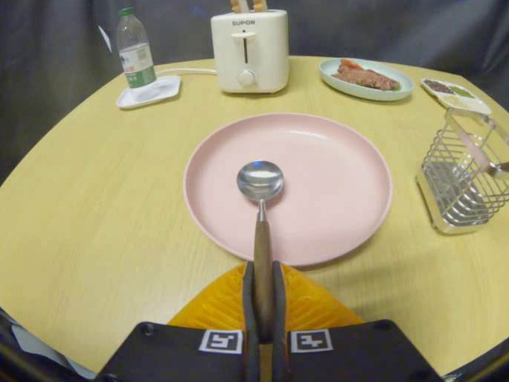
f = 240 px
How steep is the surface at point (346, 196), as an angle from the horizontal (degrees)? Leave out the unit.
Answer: 3
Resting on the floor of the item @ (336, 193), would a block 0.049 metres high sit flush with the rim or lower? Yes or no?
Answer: No.
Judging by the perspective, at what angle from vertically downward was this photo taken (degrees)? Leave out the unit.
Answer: 40
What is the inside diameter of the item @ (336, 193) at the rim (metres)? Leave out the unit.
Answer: 0.200
